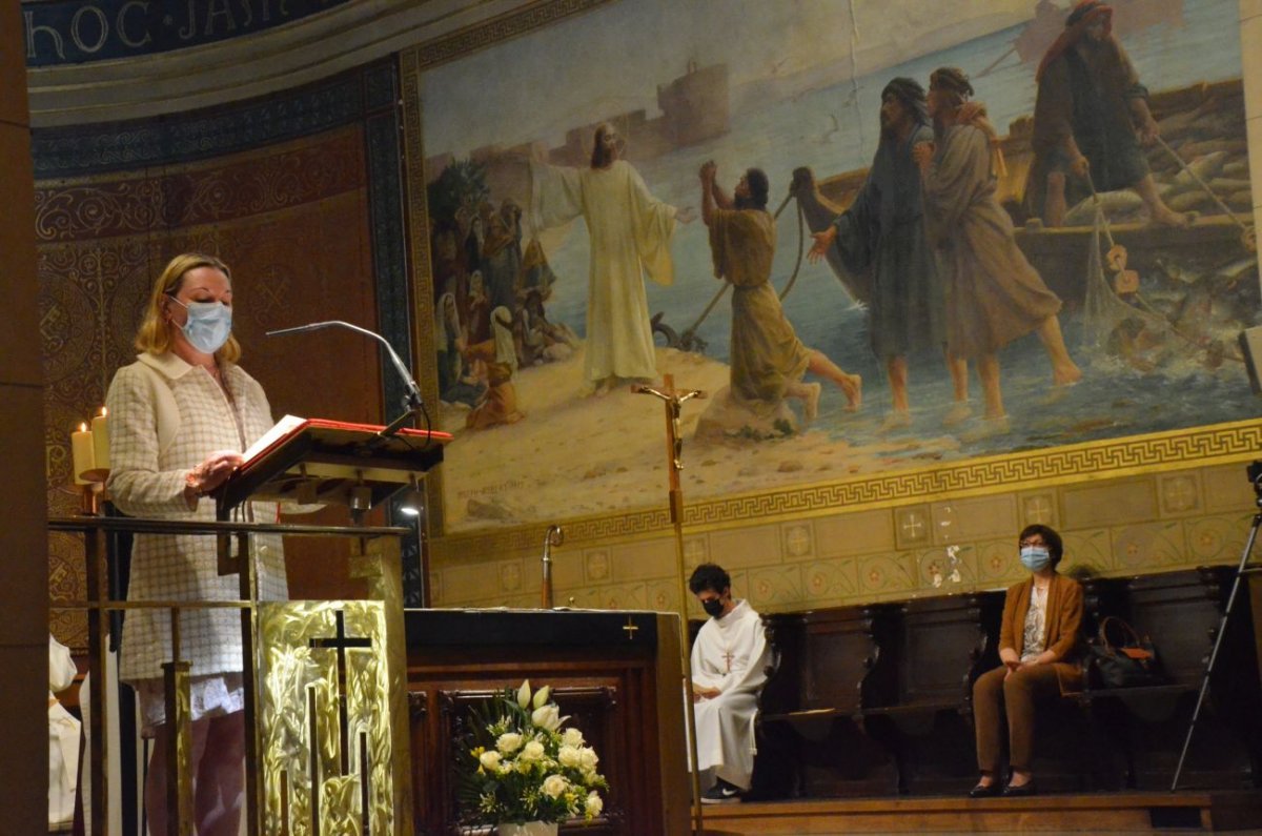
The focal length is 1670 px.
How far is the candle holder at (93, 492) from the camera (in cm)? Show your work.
Edges: (91, 469), (91, 516)
Real size ≈ 14.0 cm
Size in the image = 516 − 469 = 47 px
Depth = focal length × real size / size in the image = 1670 × 14.0 / 47 = 497.4 cm
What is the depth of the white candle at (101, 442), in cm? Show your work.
Edges: (100, 407), (104, 471)
Real size ≈ 17.8 cm
Size in the image = √((104 − 100)² + (471 − 407)²) = 64 px
Depth = focal length × real size / size in the image = 1670 × 17.8 / 64 = 464.5 cm
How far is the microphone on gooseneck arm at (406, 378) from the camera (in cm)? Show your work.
Edges: (305, 323), (431, 429)
Real size ≈ 36.6 cm
Size in the image = √((431 − 305)² + (429 − 323)²) = 165 px
Depth = focal length × real size / size in the image = 1670 × 36.6 / 165 = 370.4 cm
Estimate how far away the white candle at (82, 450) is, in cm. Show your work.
Edges: (80, 422), (83, 485)
Real size ≈ 18.3 cm
Size in the image = √((83 − 80)² + (485 − 422)²) = 63 px
Depth = focal length × real size / size in the image = 1670 × 18.3 / 63 = 485.1 cm
